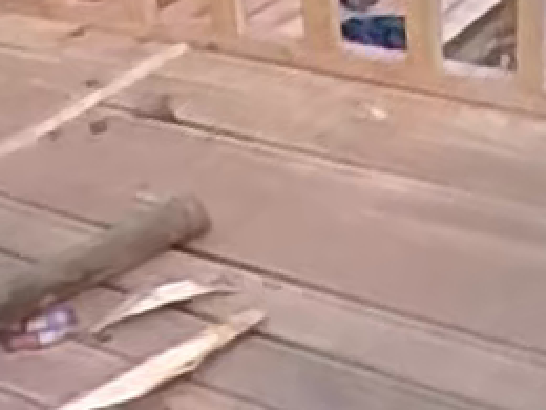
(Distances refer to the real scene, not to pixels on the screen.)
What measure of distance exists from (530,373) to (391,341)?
0.197 metres

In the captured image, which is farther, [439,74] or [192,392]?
[439,74]

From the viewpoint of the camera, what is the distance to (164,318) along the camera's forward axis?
2.200 metres

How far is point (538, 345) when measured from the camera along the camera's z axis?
6.774 ft

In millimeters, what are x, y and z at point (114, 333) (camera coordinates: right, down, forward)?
(-234, 189, 2195)

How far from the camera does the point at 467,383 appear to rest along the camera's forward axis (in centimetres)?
202.0

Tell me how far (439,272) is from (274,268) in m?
0.254

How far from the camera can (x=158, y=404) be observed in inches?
78.55

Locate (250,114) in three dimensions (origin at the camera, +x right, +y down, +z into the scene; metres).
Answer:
(-0.040, -0.160, 2.687)

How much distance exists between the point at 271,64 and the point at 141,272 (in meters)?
0.652

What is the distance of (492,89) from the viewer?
2.541 meters

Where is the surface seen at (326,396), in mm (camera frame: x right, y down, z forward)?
(72, 256, 2011)

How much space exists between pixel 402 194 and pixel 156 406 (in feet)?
2.039

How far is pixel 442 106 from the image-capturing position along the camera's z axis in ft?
8.312

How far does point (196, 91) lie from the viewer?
2717mm

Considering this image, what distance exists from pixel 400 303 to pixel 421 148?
399mm

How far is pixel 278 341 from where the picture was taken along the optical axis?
2115 millimetres

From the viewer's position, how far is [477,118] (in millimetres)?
2505

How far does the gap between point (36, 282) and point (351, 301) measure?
1.570 ft
